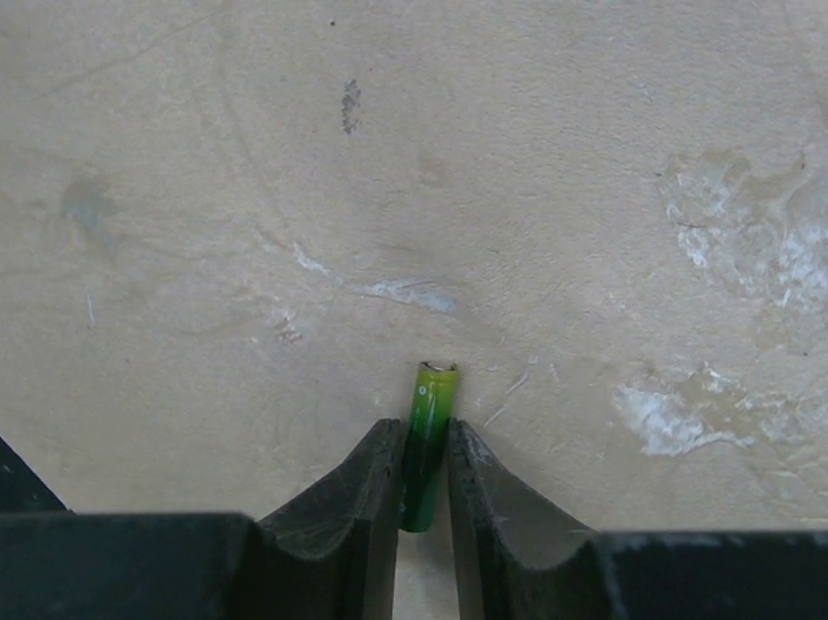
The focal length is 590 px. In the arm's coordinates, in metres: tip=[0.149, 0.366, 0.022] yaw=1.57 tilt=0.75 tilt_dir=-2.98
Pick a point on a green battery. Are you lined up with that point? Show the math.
Green battery: pixel (436, 383)
Where the gripper would land if lowered vertically: (425, 434)
Offset right in the picture ≈ 0.003 m
Offset up in the picture ≈ 0.013 m
Picture right, in the arm's axes = (cos(yaw), sin(yaw)) = (cos(1.57), sin(1.57)) = (0.001, 1.000)
Picture up, in the arm's axes = (-sin(yaw), cos(yaw)) = (-1.000, 0.001)
Move = offset right × picture right + offset up × picture up = 0.003 × (0.001, 1.000) + 0.013 × (-1.000, 0.001) = (-0.013, 0.003) m
New position = tip + move = (0.149, 0.366) + (-0.013, 0.003) = (0.136, 0.369) m
Distance to move = √((-0.013)² + 0.003²) = 0.013 m
Lined up (within 0.02 m)? 0.013 < 0.02, so yes
